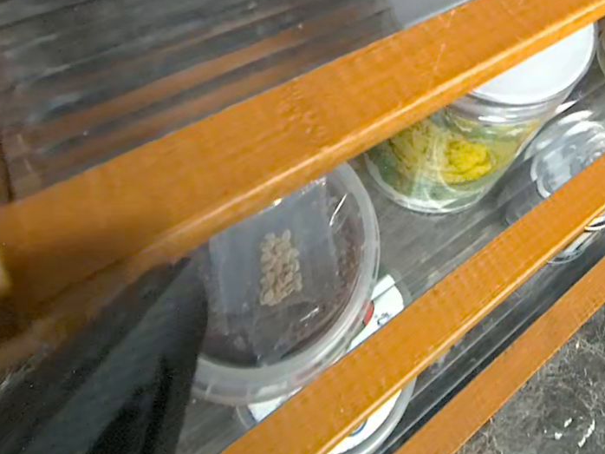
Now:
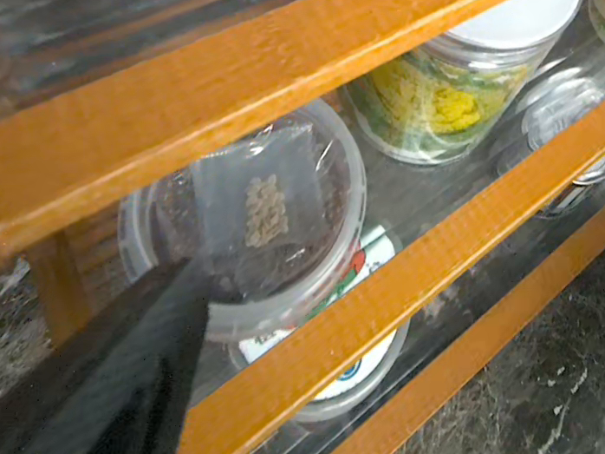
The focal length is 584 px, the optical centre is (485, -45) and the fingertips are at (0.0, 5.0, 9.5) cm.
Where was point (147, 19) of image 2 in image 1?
[173, 86]
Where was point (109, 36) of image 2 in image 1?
[136, 104]
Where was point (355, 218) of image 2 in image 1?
[369, 275]
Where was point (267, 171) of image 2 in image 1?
[281, 226]
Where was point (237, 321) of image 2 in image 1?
[251, 384]
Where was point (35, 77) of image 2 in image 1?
[61, 146]
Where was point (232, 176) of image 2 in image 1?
[246, 231]
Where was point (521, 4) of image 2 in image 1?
[536, 62]
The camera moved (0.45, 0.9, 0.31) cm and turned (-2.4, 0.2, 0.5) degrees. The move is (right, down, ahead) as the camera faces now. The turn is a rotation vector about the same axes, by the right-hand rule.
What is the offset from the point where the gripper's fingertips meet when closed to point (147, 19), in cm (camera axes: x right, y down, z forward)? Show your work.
In image 1: (173, 86)
Lens distortion: small, but non-square pixels can throw off triangulation
Estimated depth ≈ 12.5 cm
Right of the camera = (x - centre x) · depth / focal length = (147 - 485) · 12.5 / 584 = -7.2 cm
Down from the camera = (y - centre y) · depth / focal length = (19 - (-45)) · 12.5 / 584 = 1.4 cm
From the fingertips = (right, down, depth) - fingertips = (-7.2, 1.4, 12.5) - (0.0, 5.0, 9.5) = (-7.2, -3.6, 3.0) cm
Between the fingers? no
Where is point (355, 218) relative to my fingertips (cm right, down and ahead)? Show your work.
In image 1: (369, 275)
Lens distortion: small, but non-square pixels can throw off triangulation
Estimated depth ≈ 18.1 cm
Right of the camera ≈ -4.0 cm
Down from the camera ≈ 7.6 cm
From the fingertips = (right, down, depth) - fingertips = (-4.0, 7.6, 18.1) - (0.0, 5.0, 9.5) = (-4.0, 2.6, 8.6) cm
Between the fingers? no
